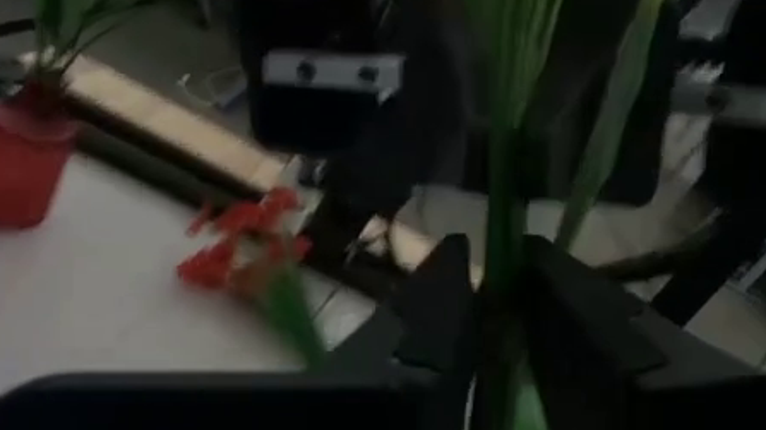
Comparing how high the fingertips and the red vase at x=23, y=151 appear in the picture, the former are lower.
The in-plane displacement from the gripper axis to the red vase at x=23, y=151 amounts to 312 millimetres to the left and 67 millimetres down.
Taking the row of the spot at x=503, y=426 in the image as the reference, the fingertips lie above it.
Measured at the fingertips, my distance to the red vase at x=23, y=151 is 420 millimetres.
